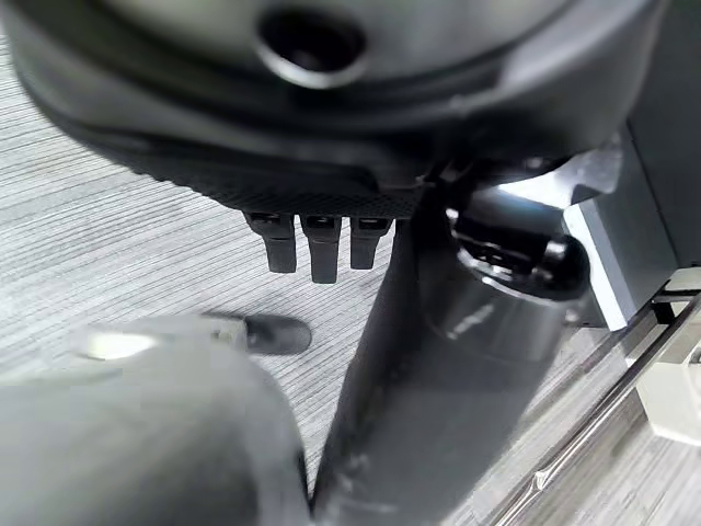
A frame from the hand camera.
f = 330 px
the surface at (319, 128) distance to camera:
5.3 cm
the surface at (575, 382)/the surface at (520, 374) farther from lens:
the surface at (575, 382)
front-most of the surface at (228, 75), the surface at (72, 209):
the surface at (228, 75)
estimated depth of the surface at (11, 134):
49.5 cm
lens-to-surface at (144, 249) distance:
54.9 cm
